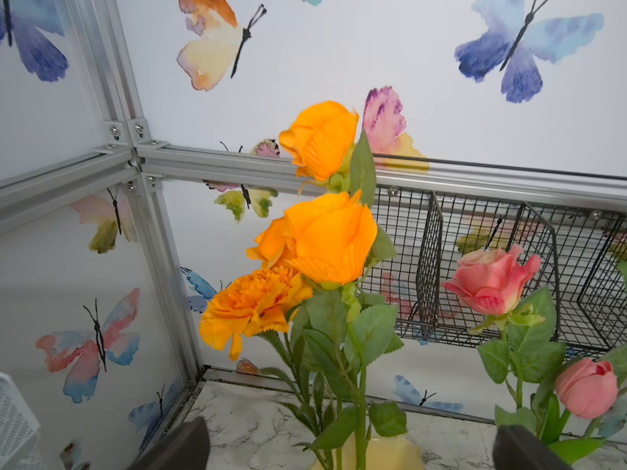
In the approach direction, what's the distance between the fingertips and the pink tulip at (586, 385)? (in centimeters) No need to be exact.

About 11 centimeters along the axis.

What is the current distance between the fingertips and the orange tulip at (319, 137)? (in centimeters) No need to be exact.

It measures 22 centimeters.

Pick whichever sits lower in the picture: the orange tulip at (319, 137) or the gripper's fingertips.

In the picture, the gripper's fingertips appear lower than the orange tulip at (319, 137).

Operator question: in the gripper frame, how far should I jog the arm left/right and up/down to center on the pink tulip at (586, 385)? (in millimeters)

Shift 184 millimeters right and 100 millimeters down.

